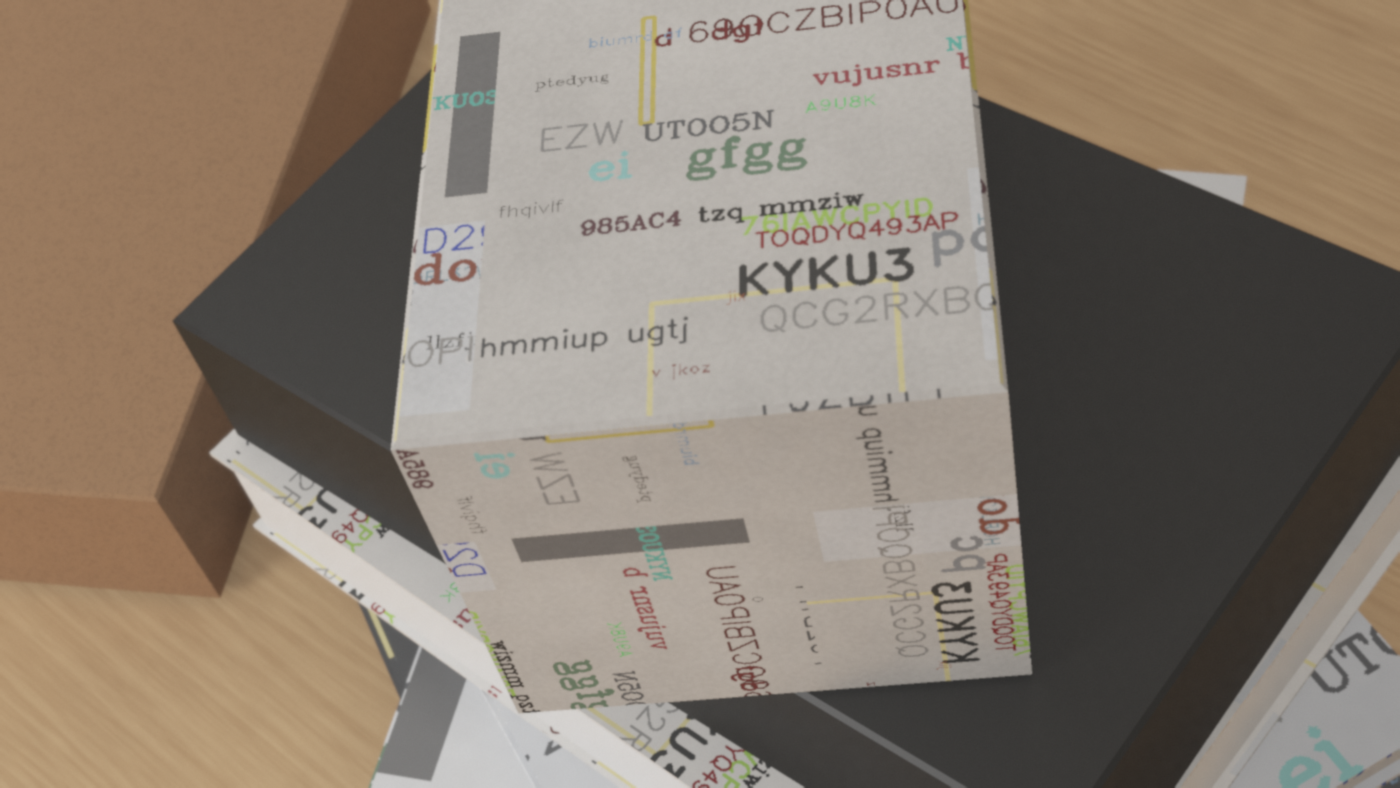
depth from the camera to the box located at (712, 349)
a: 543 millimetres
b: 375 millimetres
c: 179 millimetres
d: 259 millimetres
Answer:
d: 259 millimetres
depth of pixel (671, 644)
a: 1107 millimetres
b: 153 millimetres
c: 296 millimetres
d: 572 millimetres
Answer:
c: 296 millimetres
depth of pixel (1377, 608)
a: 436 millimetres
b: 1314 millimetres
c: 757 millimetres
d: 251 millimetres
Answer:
a: 436 millimetres
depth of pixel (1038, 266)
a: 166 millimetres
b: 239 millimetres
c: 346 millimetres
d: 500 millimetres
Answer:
c: 346 millimetres
